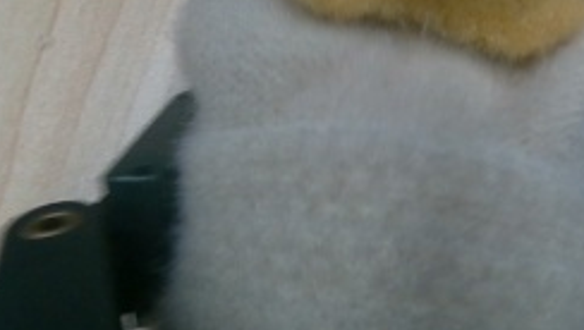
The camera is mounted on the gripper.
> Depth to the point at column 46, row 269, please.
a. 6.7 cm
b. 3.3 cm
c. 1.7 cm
a.
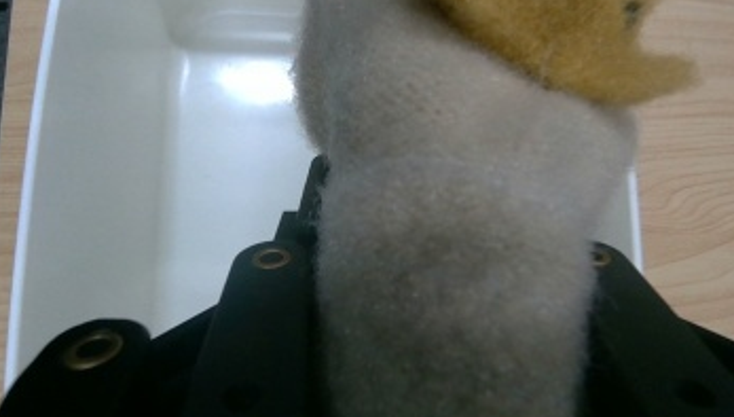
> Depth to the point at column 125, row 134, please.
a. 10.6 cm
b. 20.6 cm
b.
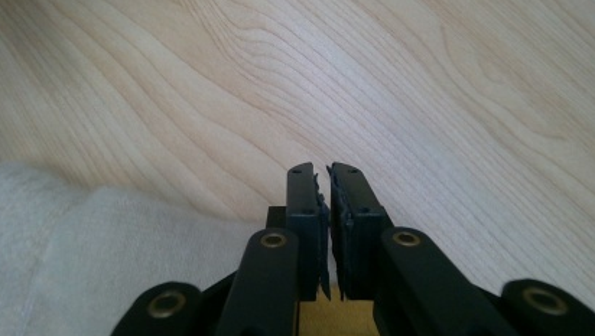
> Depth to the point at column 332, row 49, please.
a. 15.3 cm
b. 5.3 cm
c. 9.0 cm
a.
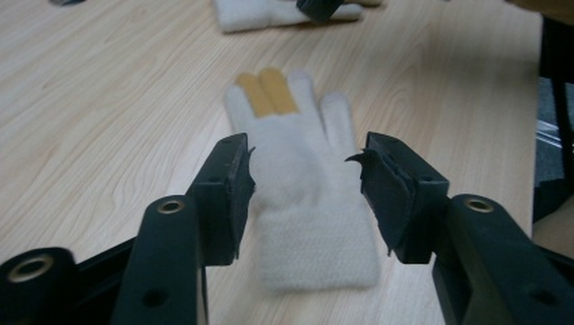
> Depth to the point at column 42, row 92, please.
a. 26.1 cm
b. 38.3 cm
a.
